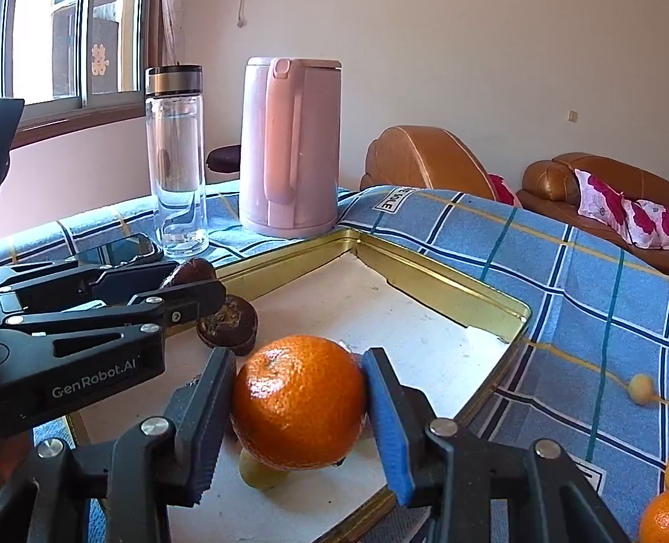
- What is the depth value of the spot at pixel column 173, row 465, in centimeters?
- Around 6.4 centimeters.
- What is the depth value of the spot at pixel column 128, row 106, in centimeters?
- Around 156.6 centimeters.
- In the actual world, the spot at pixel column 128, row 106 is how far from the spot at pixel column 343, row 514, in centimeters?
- Around 205.3 centimeters.
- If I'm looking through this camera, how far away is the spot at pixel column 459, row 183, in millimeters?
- Around 1215 millimeters.
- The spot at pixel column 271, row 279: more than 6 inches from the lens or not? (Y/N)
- Y.
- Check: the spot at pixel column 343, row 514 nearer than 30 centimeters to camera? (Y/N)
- Y.
